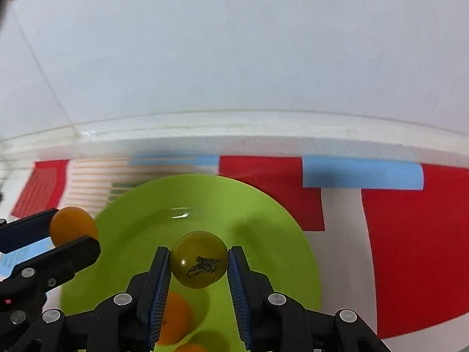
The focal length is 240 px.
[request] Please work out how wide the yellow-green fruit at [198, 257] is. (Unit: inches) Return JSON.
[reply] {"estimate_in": 1.1}
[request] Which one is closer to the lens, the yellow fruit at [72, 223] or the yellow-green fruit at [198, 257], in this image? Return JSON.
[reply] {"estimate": "yellow-green fruit"}
